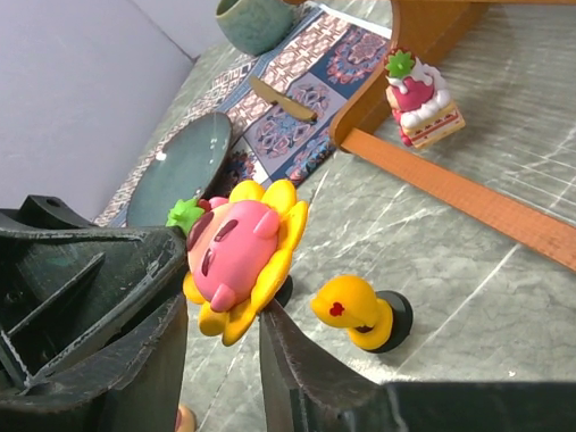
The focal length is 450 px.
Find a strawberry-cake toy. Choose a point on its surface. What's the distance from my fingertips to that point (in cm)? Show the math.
Where the fingertips would meet: at (220, 306), depth ≈ 14.9 cm
Strawberry-cake toy: at (426, 114), depth ≈ 31.3 cm
Forward = object depth − fingertip depth = 31.3 − 14.9 = 16.4 cm
Right of the fingertips ≈ 13.9 cm
Down from the fingertips ≈ -11.5 cm
Straight-line distance = √(forward² + right² + down²) = √(16.4² + 13.9² + (-11.5)²) = 24.4 cm
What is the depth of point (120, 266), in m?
0.17
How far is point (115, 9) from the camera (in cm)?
83.7
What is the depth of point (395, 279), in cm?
32.4
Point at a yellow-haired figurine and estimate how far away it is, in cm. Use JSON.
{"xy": [376, 321], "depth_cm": 28.5}
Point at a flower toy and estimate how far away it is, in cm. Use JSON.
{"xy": [244, 235], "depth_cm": 13.6}
